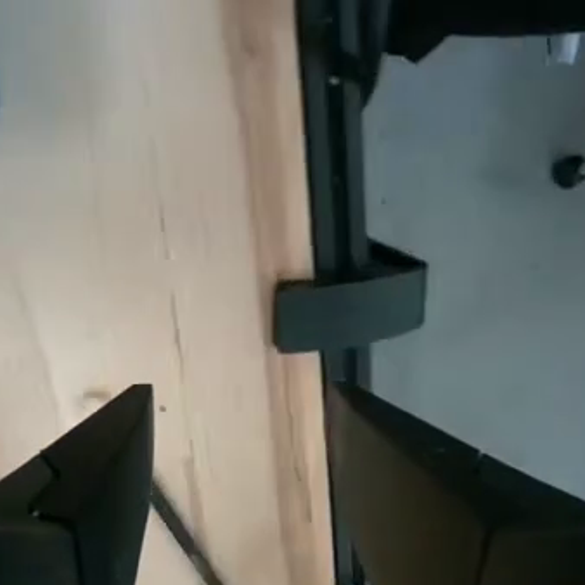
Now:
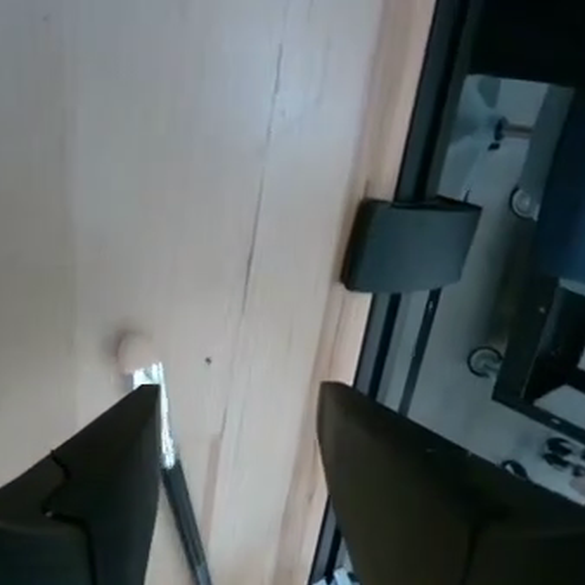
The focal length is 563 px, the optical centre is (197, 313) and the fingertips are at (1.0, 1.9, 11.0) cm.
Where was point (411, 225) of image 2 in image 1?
[340, 295]
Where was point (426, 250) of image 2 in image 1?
[367, 310]
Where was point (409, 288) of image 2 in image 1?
[361, 341]
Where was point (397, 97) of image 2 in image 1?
[285, 207]
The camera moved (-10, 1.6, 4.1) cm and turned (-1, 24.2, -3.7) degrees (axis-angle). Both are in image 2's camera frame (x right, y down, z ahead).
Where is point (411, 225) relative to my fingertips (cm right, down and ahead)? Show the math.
Match in image 1: (340, 295)
Lens distortion: small
Corrected for the turn = (340, 295) rotated by (1, -24.2, 3.7) degrees = (100, 287)
Shift in x = 100 - 411 = -311 px
Pixels from centre = 100 - 197 = -97 px
Depth = (focal length * move right - pixels from centre * move ahead) / shift = (563 * (-10) - (-97) * 4.1) / (-311) = (-5630 - (-397.7)) / (-311) = -5232.3 / (-311) = 16.8 cm
Right of the camera = (x - centre x) * depth / focal length = (411 - 197) * 16.8 / 563 = 6.4 cm
Down from the camera = (y - centre y) * depth / focal length = (225 - 313) * 16.8 / 563 = -2.6 cm
From the fingertips = (right, down, depth) - fingertips = (6.4, -2.6, 16.8) - (1.0, 1.9, 11.0) = (5.4, -4.5, 5.8) cm
Between the fingers? no
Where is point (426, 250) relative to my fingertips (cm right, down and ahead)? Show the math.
Match in image 1: (367, 310)
Lens distortion: small
Corrected for the turn = (367, 310) rotated by (1, -24.2, 3.7) degrees = (124, 303)
Shift in x = 124 - 426 = -302 px
Pixels from centre = 124 - 197 = -73 px
Depth = (focal length * move right - pixels from centre * move ahead) / shift = (563 * (-10) - (-73) * 4.1) / (-302) = (-5630 - (-299.3)) / (-302) = -5330.7 / (-302) = 17.7 cm
Right of the camera = (x - centre x) * depth / focal length = (426 - 197) * 17.7 / 563 = 7.2 cm
Down from the camera = (y - centre y) * depth / focal length = (250 - 313) * 17.7 / 563 = -2.0 cm
From the fingertips = (right, down, depth) - fingertips = (7.2, -2.0, 17.7) - (1.0, 1.9, 11.0) = (6.2, -3.9, 6.7) cm
Between the fingers? no
